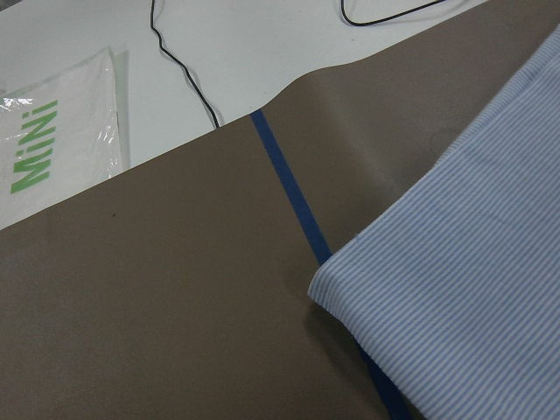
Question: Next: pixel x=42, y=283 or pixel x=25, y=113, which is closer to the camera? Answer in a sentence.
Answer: Pixel x=42, y=283 is in front.

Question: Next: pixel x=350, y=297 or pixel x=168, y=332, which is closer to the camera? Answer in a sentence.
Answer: Pixel x=350, y=297 is in front.

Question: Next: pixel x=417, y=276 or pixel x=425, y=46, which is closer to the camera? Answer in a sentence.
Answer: Pixel x=417, y=276 is in front.

